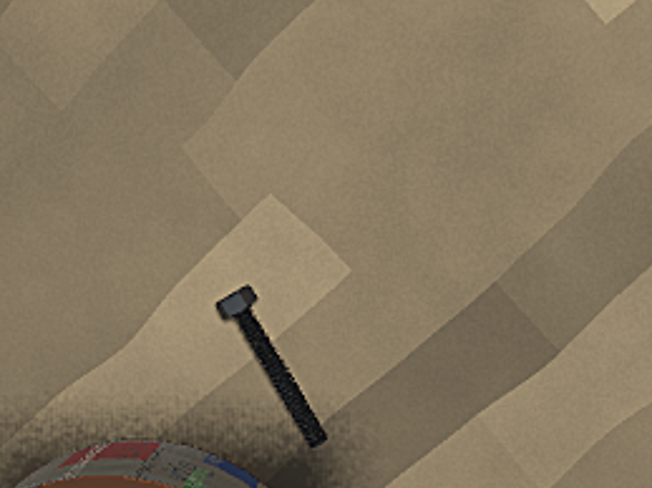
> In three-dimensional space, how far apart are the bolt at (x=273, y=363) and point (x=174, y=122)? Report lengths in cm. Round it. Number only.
6
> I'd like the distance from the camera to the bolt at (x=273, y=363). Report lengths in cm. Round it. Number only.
18
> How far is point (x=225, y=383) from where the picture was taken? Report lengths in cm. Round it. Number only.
19
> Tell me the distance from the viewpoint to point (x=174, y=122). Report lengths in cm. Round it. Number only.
19
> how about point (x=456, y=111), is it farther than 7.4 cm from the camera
Yes
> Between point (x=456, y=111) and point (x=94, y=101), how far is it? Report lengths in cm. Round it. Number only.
8
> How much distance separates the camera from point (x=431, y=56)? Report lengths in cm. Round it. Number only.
19
